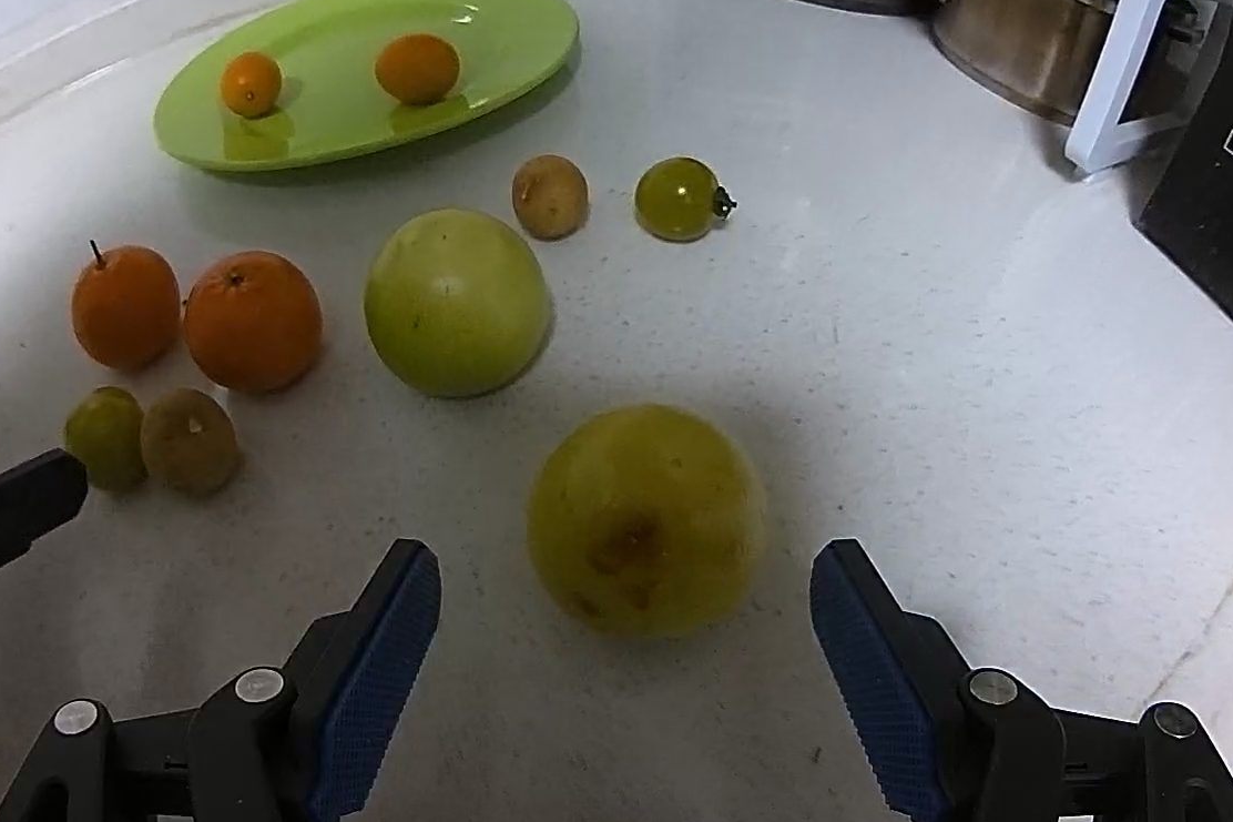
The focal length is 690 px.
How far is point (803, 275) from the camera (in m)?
0.221
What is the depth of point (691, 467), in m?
0.120
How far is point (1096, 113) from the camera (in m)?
0.238
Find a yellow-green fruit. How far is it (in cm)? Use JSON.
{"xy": [646, 534], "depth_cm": 11.3}
